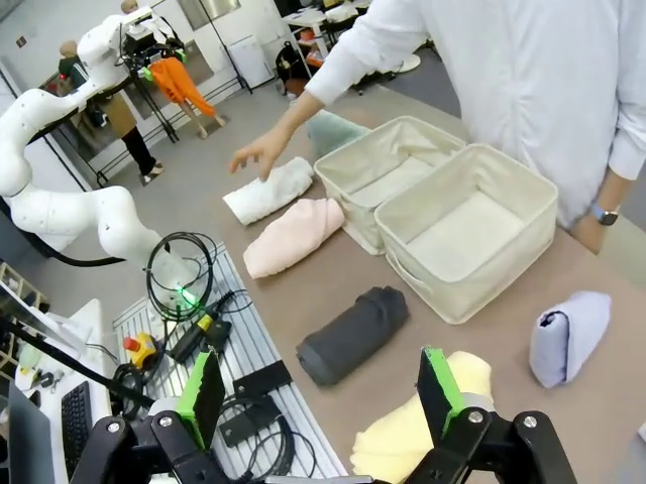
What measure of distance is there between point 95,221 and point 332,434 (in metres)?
0.743

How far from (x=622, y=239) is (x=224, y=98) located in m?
4.185

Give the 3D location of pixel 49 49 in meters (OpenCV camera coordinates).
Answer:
(-2.895, -2.119, 2.648)

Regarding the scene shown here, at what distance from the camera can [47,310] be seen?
2.693 meters

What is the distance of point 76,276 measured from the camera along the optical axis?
2836mm

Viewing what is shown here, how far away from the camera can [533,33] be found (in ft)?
1.406

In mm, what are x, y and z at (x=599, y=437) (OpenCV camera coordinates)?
(422, 287, 387)

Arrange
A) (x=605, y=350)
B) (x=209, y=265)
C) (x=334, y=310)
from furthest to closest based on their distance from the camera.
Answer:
(x=209, y=265) > (x=334, y=310) > (x=605, y=350)

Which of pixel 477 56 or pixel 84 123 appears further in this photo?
pixel 84 123

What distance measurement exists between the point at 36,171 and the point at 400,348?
3.917m

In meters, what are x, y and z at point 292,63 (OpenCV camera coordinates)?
(-0.324, -1.956, 3.477)

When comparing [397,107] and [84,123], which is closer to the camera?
[397,107]

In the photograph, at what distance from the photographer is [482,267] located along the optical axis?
50.7 cm

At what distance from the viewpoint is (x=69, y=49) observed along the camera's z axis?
224.0 centimetres

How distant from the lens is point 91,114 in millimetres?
3261

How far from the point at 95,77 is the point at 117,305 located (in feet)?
6.561

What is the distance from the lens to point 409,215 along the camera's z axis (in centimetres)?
69.8

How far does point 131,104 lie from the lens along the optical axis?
3.705 metres

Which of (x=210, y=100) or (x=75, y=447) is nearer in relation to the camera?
(x=75, y=447)

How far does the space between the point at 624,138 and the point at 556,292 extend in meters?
0.305

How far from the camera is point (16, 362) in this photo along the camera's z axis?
3.720ft

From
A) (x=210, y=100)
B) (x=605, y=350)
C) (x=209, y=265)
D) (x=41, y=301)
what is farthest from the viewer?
(x=210, y=100)

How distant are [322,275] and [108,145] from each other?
396.2 centimetres
